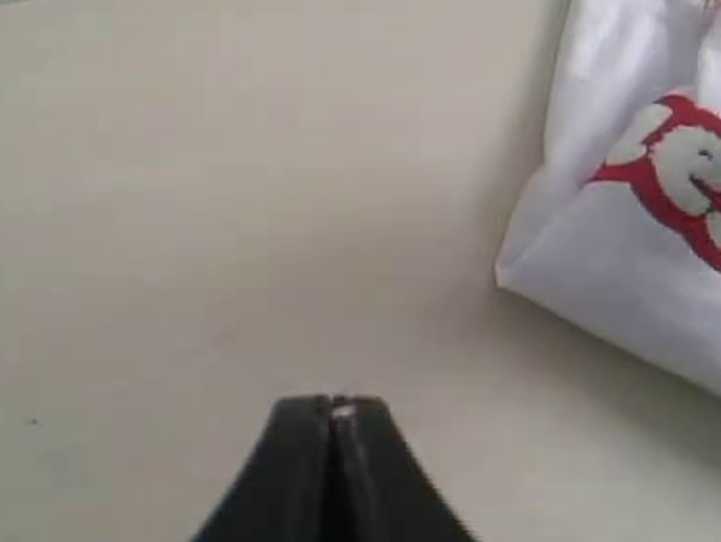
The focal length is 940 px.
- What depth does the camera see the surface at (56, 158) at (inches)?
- 17.6 inches
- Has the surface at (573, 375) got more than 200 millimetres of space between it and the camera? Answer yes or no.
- yes
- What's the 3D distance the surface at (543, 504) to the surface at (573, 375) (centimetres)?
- 6.1 centimetres
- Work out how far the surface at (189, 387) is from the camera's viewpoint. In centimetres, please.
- 40.5 centimetres
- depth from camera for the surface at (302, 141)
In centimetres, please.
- 47.1 centimetres
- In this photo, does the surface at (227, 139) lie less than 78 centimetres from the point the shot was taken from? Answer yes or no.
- yes
